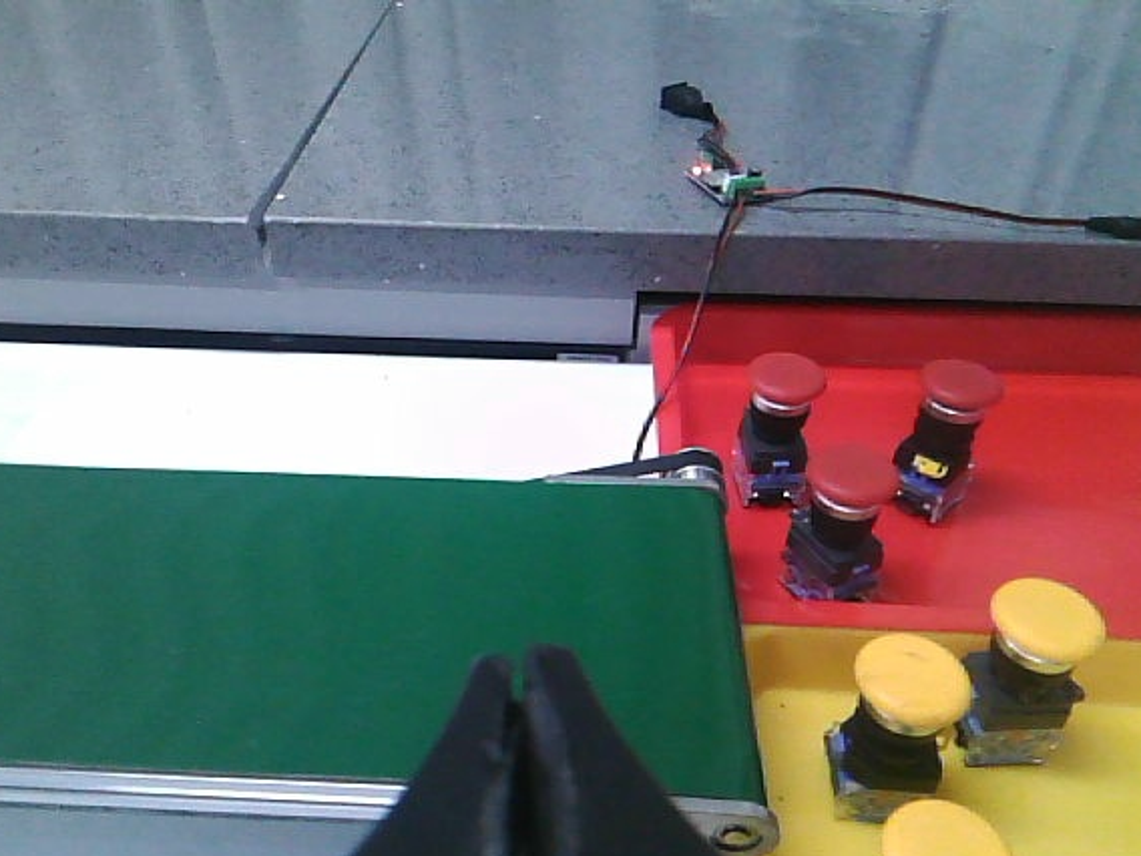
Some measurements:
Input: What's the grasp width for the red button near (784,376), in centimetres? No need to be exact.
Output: 3
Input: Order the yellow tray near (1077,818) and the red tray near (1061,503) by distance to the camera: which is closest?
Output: yellow tray
